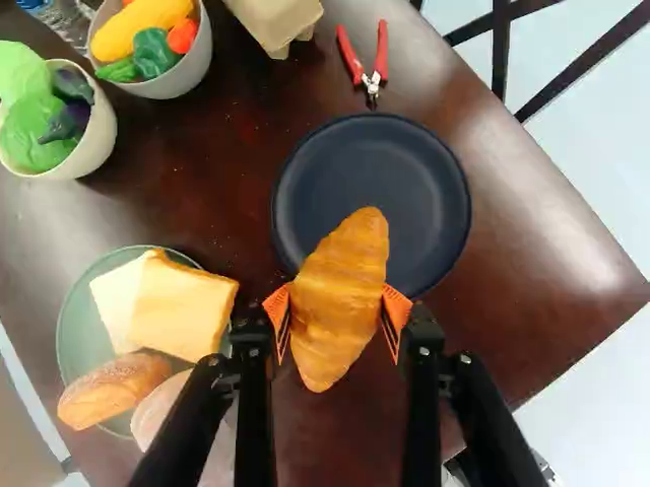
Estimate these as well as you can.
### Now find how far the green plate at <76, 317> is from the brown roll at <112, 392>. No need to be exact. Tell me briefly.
Straight line: 14 cm.

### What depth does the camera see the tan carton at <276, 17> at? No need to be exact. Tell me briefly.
That's 29 cm.

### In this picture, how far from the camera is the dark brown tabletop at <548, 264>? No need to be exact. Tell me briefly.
The depth is 31 cm.

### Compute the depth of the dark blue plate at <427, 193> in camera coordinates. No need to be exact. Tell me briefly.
Close to 32 cm.

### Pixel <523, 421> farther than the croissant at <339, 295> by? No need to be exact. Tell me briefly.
Pixel <523, 421> sits 75 cm further back.

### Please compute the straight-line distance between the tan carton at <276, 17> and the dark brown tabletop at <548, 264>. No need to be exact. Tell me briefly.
Close to 46 cm.

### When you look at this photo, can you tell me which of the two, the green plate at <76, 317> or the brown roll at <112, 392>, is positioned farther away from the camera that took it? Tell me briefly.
It would be the green plate.

